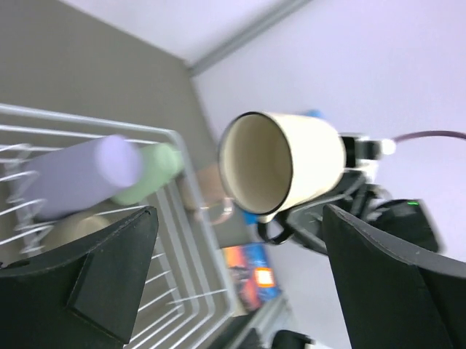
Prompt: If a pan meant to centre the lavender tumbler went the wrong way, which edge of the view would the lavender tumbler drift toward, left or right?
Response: left

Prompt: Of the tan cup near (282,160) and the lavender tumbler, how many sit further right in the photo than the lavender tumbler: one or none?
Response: one

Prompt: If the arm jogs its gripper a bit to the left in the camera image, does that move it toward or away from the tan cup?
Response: away from

